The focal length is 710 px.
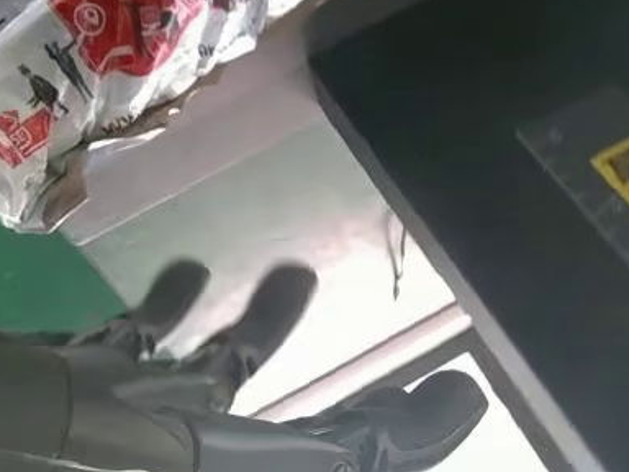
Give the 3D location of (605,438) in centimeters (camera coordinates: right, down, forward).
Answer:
(9.1, 6.4, 22.5)

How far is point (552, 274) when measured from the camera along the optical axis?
0.251m

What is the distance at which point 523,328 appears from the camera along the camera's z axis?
245 mm

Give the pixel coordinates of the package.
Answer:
(95,2)

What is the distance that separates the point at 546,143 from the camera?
10.77 inches

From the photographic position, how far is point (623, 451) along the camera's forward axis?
222 mm

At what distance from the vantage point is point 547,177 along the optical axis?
0.876 feet

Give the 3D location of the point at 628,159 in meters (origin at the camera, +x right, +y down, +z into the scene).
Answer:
(0.116, -0.028, 0.263)

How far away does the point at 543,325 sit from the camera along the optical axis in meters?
0.244

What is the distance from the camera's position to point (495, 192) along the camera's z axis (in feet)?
0.883

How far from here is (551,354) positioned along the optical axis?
0.784 feet
